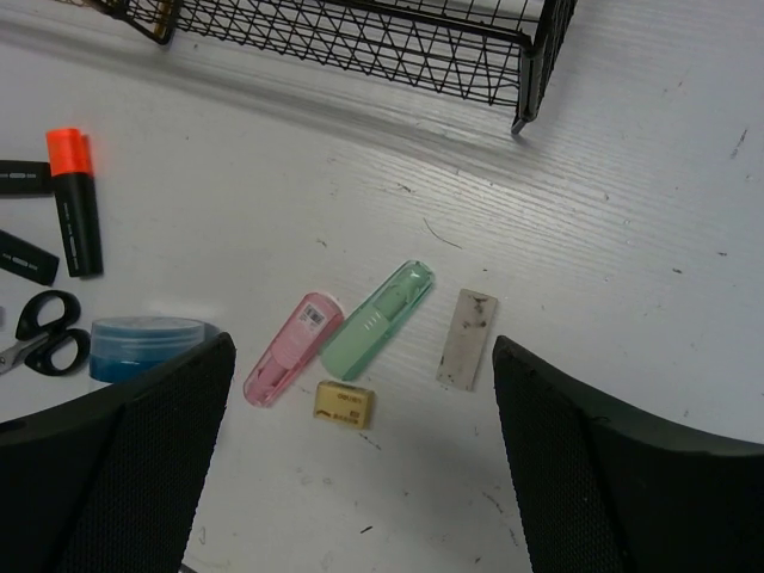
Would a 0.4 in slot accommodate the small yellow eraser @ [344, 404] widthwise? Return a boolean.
False

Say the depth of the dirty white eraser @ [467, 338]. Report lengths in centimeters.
26.7 cm

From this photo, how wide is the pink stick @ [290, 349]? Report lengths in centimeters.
2.6 cm

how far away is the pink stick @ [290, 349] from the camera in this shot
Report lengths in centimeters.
28.6 cm

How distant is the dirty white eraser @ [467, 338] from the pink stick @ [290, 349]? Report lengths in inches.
4.2 in

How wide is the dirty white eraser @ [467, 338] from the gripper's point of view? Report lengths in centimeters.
2.1 cm

